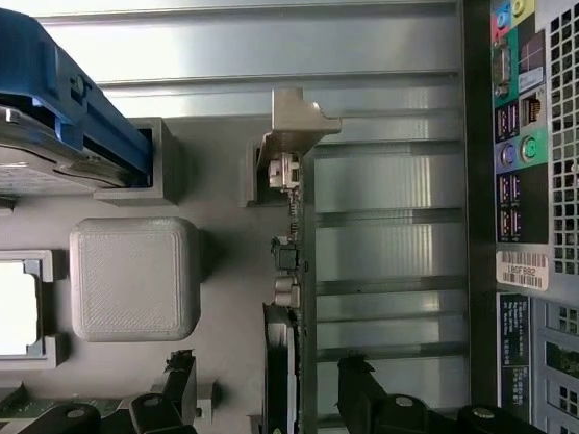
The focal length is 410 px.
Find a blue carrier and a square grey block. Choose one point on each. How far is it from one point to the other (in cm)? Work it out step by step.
Blue carrier: pixel (57, 90), depth ≈ 9.2 cm
Square grey block: pixel (133, 278), depth ≈ 9.2 cm
Gap across the image ≈ 4.6 cm
Depth gap = 9.2 - 9.2 = 0.0 cm
Distance = √(gap across the image² + depth gap²) = √(4.6² + 0.0²) = 4.6 cm
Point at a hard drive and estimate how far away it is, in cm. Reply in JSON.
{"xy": [7, 163], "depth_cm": 12.7}
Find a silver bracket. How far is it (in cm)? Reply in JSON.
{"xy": [300, 119], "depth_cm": 11.3}
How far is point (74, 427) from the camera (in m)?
0.09
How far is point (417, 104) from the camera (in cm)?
23.4
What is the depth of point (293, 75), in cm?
23.5
